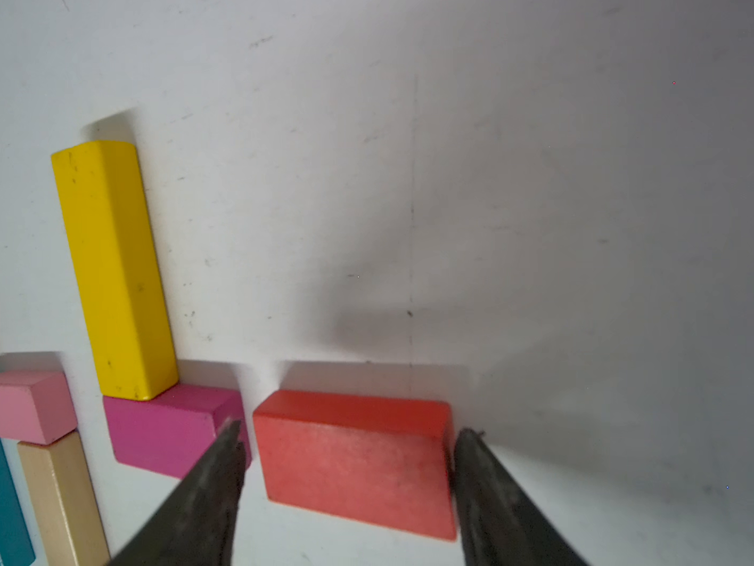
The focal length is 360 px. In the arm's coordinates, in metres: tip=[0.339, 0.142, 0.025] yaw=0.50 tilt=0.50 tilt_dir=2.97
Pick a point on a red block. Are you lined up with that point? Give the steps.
Red block: at (355, 457)
Spot straight below the gripper: (361, 443)
Gap right in the image ≈ -0.002 m
Gap up in the image ≈ -0.005 m
Image right, in the arm's axes = (cos(yaw), sin(yaw)) = (cos(0.50), sin(0.50)) = (0.878, 0.479)
Image up, in the arm's axes = (-sin(yaw), cos(yaw)) = (-0.479, 0.878)
Move = gap right × image right + gap up × image up = -0.002 × (0.878, 0.479) + (-0.005) × (-0.479, 0.878) = (0.001, -0.005) m
Goal = tip + move = (0.339, 0.142) + (0.001, -0.005) = (0.340, 0.137) m
Length of the move = √(0.001² + (-0.005)²) = 0.005 m
Lined up (within 0.02 m)? 0.005 < 0.02, so yes
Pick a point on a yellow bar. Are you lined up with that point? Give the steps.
Yellow bar: at (114, 271)
Spot straight below the gripper: (361, 443)
Gap right in the image ≈ -0.096 m
Gap up in the image ≈ 0.035 m
Image right, in the arm's axes = (cos(yaw), sin(yaw)) = (cos(0.50), sin(0.50)) = (0.878, 0.479)
Image up, in the arm's axes = (-sin(yaw), cos(yaw)) = (-0.479, 0.878)
Move = gap right × image right + gap up × image up = -0.096 × (0.878, 0.479) + 0.035 × (-0.479, 0.878) = (-0.101, -0.015) m
Goal = tip + move = (0.339, 0.142) + (-0.101, -0.015) = (0.238, 0.127) m
Length of the move = √((-0.101)² + (-0.015)²) = 0.102 m
Lined up (within 0.02 m)? 0.102 ≥ 0.02, so no
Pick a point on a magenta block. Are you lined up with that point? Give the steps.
Magenta block: at (163, 436)
Spot straight below the gripper: (361, 443)
Gap right in the image ≈ -0.080 m
Gap up in the image ≈ -0.023 m
Image right, in the arm's axes = (cos(yaw), sin(yaw)) = (cos(0.50), sin(0.50)) = (0.878, 0.479)
Image up, in the arm's axes = (-sin(yaw), cos(yaw)) = (-0.479, 0.878)
Move = gap right × image right + gap up × image up = -0.080 × (0.878, 0.479) + (-0.023) × (-0.479, 0.878) = (-0.059, -0.059) m
Goal = tip + move = (0.339, 0.142) + (-0.059, -0.059) = (0.280, 0.083) m
Length of the move = √((-0.059)² + (-0.059)²) = 0.083 m
Lined up (within 0.02 m)? 0.083 ≥ 0.02, so no
